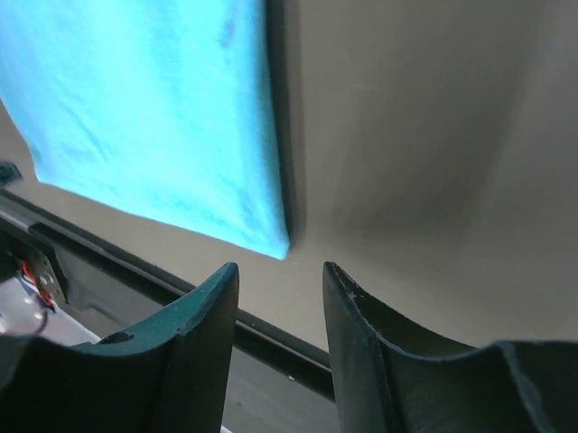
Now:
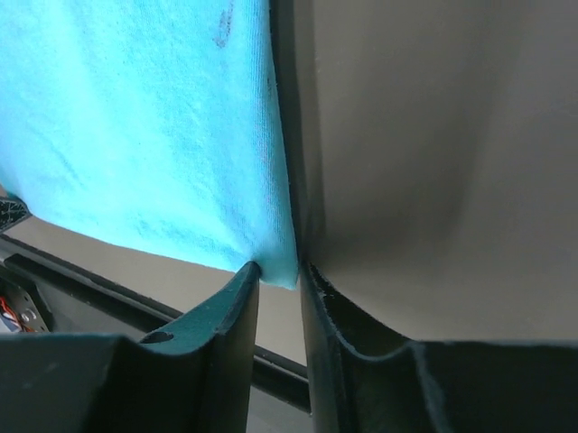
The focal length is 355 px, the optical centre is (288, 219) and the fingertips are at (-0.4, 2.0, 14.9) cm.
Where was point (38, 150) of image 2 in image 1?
[69, 126]
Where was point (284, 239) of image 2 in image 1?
[275, 211]
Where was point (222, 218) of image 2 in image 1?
[224, 191]
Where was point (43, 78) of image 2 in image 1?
[78, 64]
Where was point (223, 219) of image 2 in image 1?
[225, 192]
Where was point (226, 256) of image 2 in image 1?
[222, 227]
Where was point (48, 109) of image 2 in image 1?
[81, 91]
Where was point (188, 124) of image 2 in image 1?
[196, 110]
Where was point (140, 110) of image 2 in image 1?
[156, 96]
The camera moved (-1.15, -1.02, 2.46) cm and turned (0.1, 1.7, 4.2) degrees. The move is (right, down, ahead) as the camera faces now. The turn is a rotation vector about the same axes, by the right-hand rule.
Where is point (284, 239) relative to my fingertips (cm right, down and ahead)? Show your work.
Same point in image 1: (275, 211)
Lens distortion: small
With the camera's turn undone = (275, 211) rotated by (-0.1, -1.7, -4.2) degrees = (264, 213)
Parallax in y = 213 − 239 = -26 px
Pixels from centre = 213 − 219 = -6 px
Depth = (focal length × move down − pixels from centre × move ahead) ÷ parallax = (355 × (-1.02) − (-6) × 2.46) ÷ (-26) = (-362.1 − (-14.76)) ÷ (-26) = -347.34 ÷ (-26) = 13.4 cm
Right of the camera = (x − centre x) × depth ÷ focal length = (284 − 288) × 13.4 ÷ 355 = -0.2 cm
Down from the camera = (y − centre y) × depth ÷ focal length = (239 − 219) × 13.4 ÷ 355 = 0.8 cm
Offset = (right, down, depth) − fingertips = (-0.2, 0.8, 13.4) − (-0.4, 2.0, 14.9) = (0.2, -1.2, -1.5) cm
Is that point where the fingertips would close? no
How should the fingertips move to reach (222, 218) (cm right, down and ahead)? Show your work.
Same point in image 1: (224, 191)
Lens distortion: small
With the camera's turn undone = (224, 191) rotated by (-0.1, -1.7, -4.2) degrees = (211, 197)
Parallax in y = 197 − 218 = -21 px
Pixels from centre = 197 − 219 = -22 px
Depth = (focal length × move down − pixels from centre × move ahead) ÷ parallax = (355 × (-1.02) − (-22) × 2.46) ÷ (-21) = (-362.1 − (-54.12)) ÷ (-21) = -307.98 ÷ (-21) = 14.7 cm
Right of the camera = (x − centre x) × depth ÷ focal length = (222 − 288) × 14.7 ÷ 355 = -2.7 cm
Down from the camera = (y − centre y) × depth ÷ focal length = (218 − 219) × 14.7 ÷ 355 = 0.0 cm
Offset = (right, down, depth) − fingertips = (-2.7, 0.0, 14.7) − (-0.4, 2.0, 14.9) = (-2.3, -2.0, -0.2) cm
Is that point where the fingertips would close? maybe
